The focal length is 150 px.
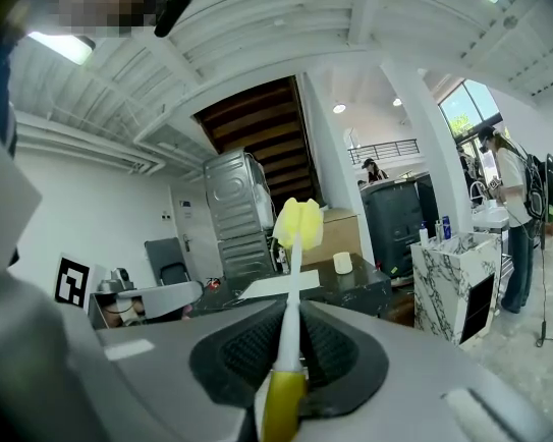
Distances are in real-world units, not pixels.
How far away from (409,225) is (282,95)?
2.01m

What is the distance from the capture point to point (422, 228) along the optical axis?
78.1cm

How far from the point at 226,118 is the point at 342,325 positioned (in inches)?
91.77

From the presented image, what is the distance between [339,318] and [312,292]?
0.60m

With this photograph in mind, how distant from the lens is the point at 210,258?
3.35 meters

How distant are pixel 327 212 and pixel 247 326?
4.618ft

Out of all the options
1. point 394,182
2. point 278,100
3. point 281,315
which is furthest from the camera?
point 278,100

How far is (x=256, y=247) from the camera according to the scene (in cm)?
139.7

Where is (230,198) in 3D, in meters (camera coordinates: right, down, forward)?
(-0.436, -0.218, 1.438)

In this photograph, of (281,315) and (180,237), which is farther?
(180,237)

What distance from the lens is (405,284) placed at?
1.07 meters

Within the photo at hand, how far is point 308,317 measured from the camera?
9.2 centimetres

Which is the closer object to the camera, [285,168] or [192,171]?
[285,168]

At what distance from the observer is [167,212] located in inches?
100.55

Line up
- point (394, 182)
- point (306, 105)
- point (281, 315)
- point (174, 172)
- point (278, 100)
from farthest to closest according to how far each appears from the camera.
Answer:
point (174, 172) → point (306, 105) → point (278, 100) → point (394, 182) → point (281, 315)

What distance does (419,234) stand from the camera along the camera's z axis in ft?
3.56

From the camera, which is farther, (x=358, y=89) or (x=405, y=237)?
(x=358, y=89)

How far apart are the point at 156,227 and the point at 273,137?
231.5 cm

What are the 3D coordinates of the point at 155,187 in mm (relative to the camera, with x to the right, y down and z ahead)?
(-2149, -587, 2360)

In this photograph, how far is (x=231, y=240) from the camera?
145.2cm

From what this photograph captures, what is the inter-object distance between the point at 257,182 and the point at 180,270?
2.00 meters

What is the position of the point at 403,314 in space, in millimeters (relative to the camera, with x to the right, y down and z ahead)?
(1028, 773, 884)

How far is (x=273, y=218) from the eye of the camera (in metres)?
1.69
